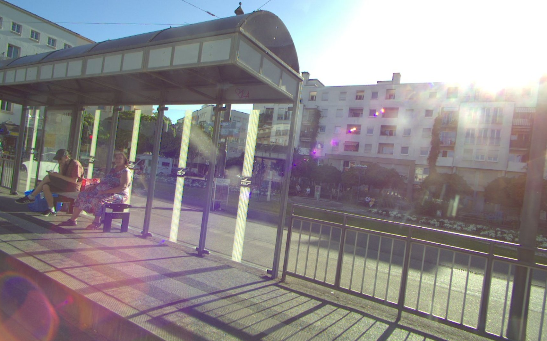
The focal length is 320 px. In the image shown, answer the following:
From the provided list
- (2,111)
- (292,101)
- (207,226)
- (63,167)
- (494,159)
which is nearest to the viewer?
(292,101)

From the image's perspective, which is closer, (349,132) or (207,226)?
(207,226)

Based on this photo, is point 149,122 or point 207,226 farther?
point 149,122

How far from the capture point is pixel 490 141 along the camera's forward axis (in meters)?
43.3

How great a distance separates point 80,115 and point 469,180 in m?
49.7

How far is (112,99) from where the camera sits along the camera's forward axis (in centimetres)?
608

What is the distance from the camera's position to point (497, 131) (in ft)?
141

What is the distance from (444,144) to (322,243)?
45.1 metres

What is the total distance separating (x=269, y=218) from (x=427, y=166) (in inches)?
1672

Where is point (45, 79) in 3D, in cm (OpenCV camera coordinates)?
(-344, -132, 479)

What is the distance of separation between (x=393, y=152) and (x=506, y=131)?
14.4m

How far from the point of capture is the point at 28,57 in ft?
18.4

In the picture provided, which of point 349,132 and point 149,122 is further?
point 349,132

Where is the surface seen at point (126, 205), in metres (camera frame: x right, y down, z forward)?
(-2.66, 0.61, 5.68)

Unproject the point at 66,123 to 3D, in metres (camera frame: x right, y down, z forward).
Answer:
(-4.53, -1.00, 6.92)

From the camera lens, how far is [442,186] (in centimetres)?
2832

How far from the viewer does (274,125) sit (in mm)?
60579

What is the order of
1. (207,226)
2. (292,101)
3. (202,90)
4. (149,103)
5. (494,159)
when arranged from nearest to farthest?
(292,101), (202,90), (149,103), (207,226), (494,159)

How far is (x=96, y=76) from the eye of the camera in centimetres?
411

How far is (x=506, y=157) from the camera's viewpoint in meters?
42.1

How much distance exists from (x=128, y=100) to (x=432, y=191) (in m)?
28.8

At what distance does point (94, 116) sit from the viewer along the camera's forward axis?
21.0 ft

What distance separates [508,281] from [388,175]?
103 feet
